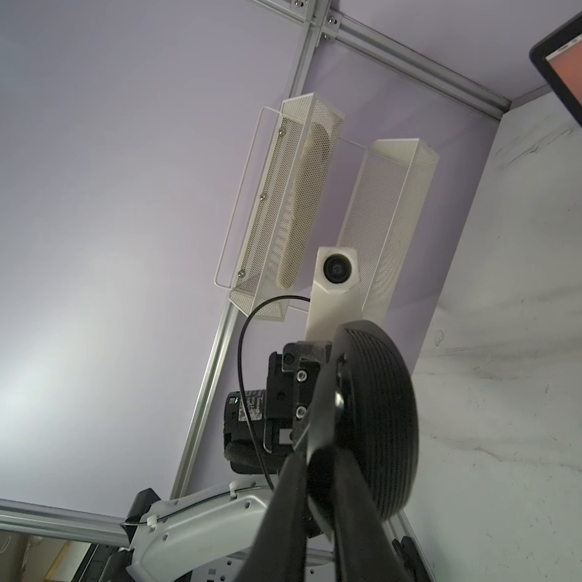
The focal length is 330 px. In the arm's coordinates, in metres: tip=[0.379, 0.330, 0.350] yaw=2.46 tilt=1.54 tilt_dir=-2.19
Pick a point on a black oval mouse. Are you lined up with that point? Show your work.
Black oval mouse: pixel (382, 418)
Spot straight below the gripper: (393, 490)
Gap right in the image ~ 0.015 m (measured in the arm's xy plane; from this camera angle, the point appears left of the landing spot)
Gap up in the image ~ 0.011 m
Image right, in the arm's axes = (cos(yaw), sin(yaw)) = (cos(2.46), sin(2.46)) = (-0.777, 0.630)
Image up, in the arm's axes = (-sin(yaw), cos(yaw)) = (-0.630, -0.777)
Move = gap right * image right + gap up * image up = 0.015 * (-0.777, 0.630) + 0.011 * (-0.630, -0.777) = (-0.019, 0.001) m
New position = tip + move = (0.379, 0.330) + (-0.019, 0.001) = (0.360, 0.331) m
Distance to move = sqrt((-0.019)**2 + 0.001**2) = 0.019 m
Lined up (within 0.02 m)? 0.019 < 0.02, so yes
